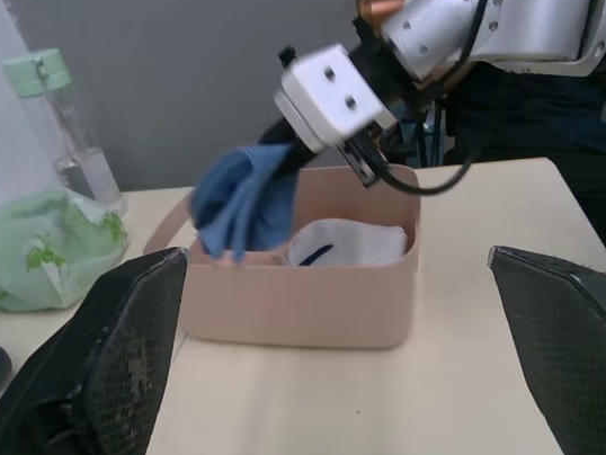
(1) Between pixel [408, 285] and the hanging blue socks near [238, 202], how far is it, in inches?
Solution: 5.7in
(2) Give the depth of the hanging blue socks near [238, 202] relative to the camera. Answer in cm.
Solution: 30.2cm
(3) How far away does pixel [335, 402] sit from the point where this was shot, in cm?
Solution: 34.2cm
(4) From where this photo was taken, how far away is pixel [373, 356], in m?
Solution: 0.370m
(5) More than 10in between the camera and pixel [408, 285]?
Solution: yes
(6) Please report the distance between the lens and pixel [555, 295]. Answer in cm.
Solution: 7.7cm
